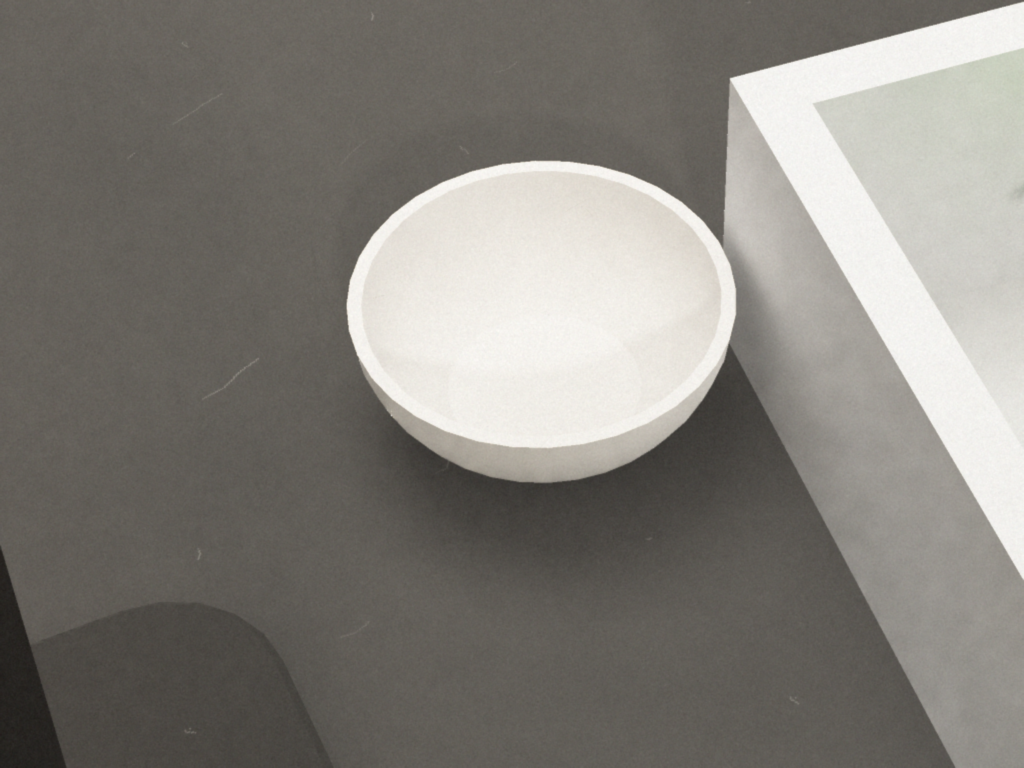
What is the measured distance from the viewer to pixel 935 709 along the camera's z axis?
516 millimetres

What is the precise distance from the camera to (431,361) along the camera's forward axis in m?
0.578

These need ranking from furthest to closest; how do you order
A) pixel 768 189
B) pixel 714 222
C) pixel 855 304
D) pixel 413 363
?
1. pixel 714 222
2. pixel 413 363
3. pixel 768 189
4. pixel 855 304

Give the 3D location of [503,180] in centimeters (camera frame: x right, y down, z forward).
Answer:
(-0.2, -4.5, 58.0)

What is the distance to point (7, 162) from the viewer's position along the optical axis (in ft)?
2.079

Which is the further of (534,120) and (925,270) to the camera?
(534,120)

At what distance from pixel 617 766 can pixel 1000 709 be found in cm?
7.9

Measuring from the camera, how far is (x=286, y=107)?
25.31 inches

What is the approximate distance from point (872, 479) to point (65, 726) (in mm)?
165

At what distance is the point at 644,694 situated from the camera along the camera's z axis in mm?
527

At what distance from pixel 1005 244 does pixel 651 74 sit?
10.8 cm

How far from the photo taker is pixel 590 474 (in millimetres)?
545

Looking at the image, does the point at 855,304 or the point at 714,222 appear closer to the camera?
the point at 855,304

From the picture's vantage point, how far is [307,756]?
1.669 ft

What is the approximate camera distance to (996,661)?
0.475 meters

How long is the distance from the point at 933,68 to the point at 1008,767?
0.144m

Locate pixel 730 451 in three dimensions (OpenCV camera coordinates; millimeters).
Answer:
(47, 15, 568)
